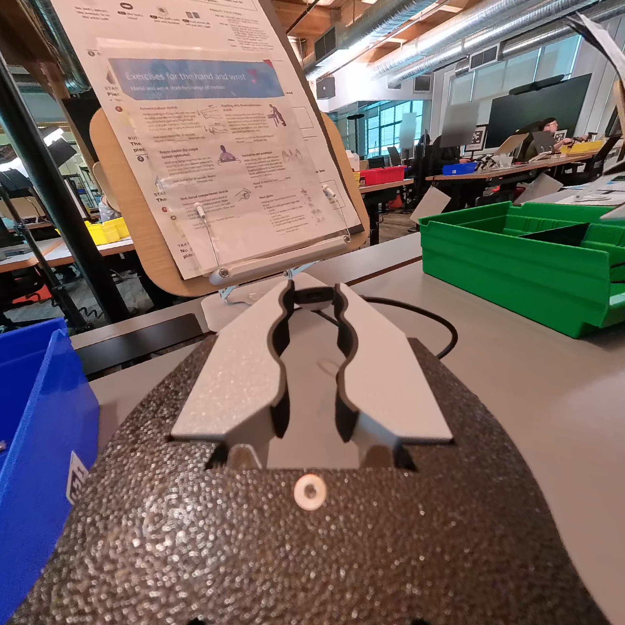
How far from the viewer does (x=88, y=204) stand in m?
3.773

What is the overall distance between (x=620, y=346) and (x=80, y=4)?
0.707 meters

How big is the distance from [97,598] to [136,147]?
1.275 ft

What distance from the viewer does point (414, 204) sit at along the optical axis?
497.5cm

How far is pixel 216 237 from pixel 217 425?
0.297 meters

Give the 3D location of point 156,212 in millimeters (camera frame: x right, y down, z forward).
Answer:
(-180, -115, 302)

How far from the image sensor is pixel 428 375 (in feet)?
0.262

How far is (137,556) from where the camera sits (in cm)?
4.2

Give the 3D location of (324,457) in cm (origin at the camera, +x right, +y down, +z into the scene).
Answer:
(0.9, 11.5, 20.8)

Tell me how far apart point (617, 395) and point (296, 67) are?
0.579m

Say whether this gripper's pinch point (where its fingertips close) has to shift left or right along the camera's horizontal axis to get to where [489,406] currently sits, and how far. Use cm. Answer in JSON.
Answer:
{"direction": "right", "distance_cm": 15.5}

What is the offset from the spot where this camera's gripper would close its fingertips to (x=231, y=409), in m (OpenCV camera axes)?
(-0.022, 0.040, -0.083)

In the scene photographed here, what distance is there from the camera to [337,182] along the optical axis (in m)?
0.424

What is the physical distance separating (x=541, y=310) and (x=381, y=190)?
2.048 meters

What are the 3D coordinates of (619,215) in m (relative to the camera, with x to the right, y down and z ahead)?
(0.300, -0.094, 0.256)

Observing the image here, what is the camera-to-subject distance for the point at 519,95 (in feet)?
15.753

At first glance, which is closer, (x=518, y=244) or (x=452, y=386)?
(x=452, y=386)

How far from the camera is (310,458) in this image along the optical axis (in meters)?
0.209

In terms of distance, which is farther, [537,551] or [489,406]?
[489,406]

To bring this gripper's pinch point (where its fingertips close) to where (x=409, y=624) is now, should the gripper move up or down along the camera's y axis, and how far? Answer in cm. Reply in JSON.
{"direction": "down", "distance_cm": 5.8}

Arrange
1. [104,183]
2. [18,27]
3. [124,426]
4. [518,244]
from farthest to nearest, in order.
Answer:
[18,27] > [104,183] > [518,244] > [124,426]

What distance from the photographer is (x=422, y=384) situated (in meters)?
0.077

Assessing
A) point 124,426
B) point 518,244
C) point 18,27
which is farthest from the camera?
point 18,27

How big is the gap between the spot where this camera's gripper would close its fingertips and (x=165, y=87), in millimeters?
362

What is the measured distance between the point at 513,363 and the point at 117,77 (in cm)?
54.2

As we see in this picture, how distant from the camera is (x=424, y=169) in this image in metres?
3.533

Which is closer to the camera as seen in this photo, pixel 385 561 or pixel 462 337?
pixel 385 561
